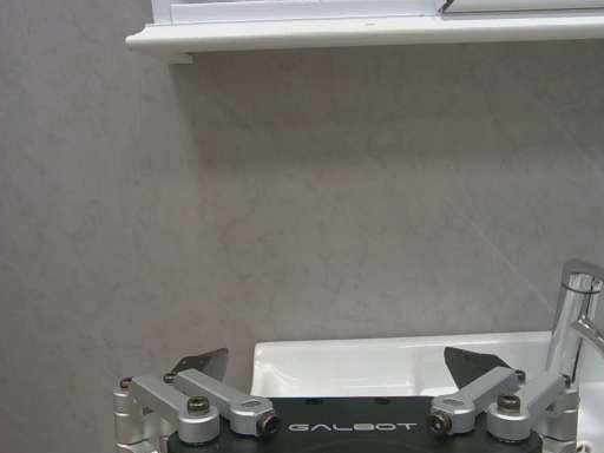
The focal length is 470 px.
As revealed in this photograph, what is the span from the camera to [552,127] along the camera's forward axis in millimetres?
568

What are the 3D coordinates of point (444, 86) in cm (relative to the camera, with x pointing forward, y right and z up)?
(55.8, 16.9, 16.6)

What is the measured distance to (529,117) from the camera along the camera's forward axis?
56.5cm

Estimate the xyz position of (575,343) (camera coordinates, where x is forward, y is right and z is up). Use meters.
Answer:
(0.541, 0.328, -0.141)

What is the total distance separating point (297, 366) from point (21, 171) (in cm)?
43.0

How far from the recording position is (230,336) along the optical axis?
63.9cm

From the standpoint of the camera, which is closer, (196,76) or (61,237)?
(196,76)

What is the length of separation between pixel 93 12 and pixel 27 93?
0.13m

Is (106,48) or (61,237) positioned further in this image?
(61,237)

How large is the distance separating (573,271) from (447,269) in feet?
0.49

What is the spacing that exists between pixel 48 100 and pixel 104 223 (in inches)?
6.26

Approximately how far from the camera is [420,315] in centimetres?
62.8

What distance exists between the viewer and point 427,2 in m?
0.44

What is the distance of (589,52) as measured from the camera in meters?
0.55

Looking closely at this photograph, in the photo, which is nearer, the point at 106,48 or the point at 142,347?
the point at 106,48

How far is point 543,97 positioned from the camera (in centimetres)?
55.9

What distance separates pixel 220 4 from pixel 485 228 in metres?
0.41

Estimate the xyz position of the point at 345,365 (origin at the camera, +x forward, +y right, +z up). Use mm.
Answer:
(611, 57, -185)

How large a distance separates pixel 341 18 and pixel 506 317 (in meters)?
0.44

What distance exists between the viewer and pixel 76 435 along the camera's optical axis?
26.97 inches

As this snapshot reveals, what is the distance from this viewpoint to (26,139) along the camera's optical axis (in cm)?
58.3
